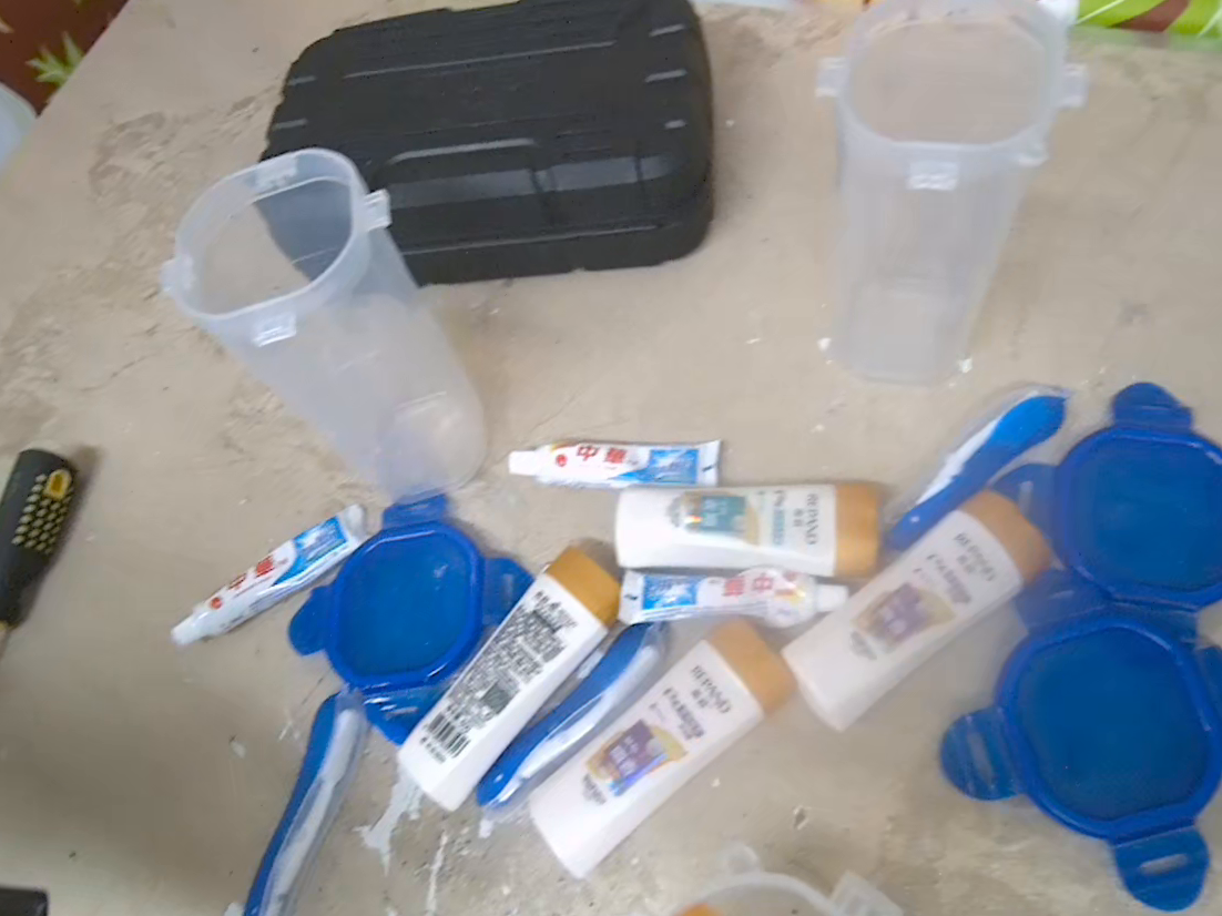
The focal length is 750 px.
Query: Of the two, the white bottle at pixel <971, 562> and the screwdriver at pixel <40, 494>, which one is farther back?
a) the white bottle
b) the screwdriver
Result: b
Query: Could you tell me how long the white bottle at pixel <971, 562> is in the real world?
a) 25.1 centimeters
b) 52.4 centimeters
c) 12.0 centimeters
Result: c
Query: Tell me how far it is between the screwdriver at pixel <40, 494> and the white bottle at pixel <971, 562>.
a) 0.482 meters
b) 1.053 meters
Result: a
